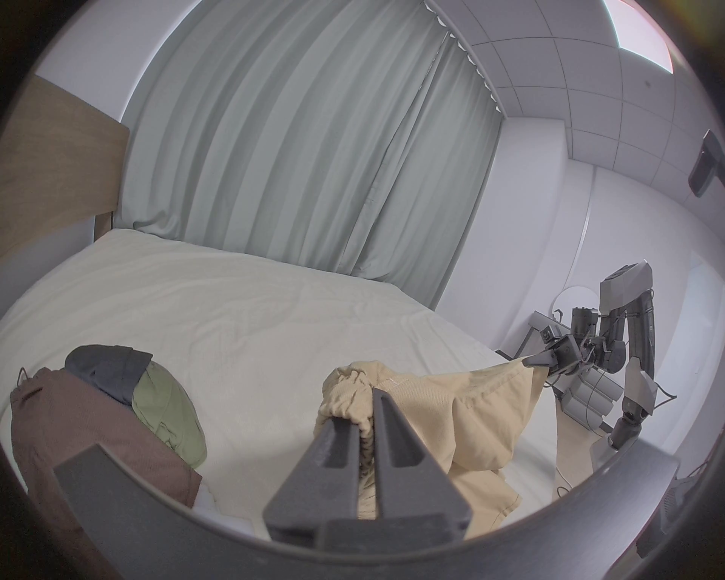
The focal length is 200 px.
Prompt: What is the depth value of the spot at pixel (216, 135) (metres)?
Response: 0.630

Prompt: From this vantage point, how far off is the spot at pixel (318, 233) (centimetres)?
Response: 122.4

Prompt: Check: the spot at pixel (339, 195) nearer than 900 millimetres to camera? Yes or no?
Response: no

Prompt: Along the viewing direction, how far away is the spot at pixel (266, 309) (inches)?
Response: 21.7

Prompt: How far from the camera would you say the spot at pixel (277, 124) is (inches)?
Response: 30.1

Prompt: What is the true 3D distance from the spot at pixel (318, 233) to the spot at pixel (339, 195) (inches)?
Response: 10.8

